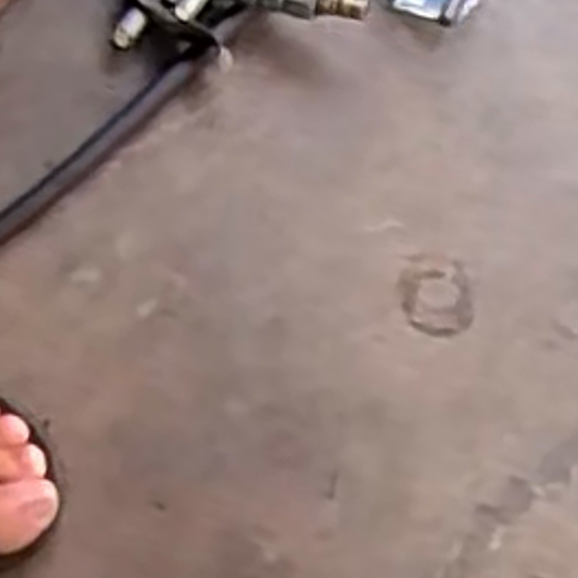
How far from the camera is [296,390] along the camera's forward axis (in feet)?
2.245

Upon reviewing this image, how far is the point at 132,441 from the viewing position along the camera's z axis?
26.45 inches

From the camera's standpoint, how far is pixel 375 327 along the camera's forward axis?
2.295 feet

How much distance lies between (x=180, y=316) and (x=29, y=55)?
17.5cm

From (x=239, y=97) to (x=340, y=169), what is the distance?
0.068m

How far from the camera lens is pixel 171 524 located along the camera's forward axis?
25.97 inches

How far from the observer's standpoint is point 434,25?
2.462 feet

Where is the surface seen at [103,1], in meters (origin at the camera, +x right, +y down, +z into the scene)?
(-0.103, -0.160, 0.751)

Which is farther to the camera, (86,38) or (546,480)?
(86,38)

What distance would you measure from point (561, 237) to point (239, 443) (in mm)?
200

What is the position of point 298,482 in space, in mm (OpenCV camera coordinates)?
(5, 92, 669)

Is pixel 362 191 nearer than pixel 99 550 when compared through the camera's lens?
No

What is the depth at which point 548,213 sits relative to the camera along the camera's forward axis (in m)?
0.725

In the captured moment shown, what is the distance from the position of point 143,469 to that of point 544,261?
0.231m

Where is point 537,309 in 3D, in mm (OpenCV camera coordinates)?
(126, 10, 705)

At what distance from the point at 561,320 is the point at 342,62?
0.182 meters

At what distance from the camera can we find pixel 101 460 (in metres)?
0.668

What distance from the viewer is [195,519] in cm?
66.1

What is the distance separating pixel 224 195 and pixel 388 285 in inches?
3.83

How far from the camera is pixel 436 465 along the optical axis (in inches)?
26.57
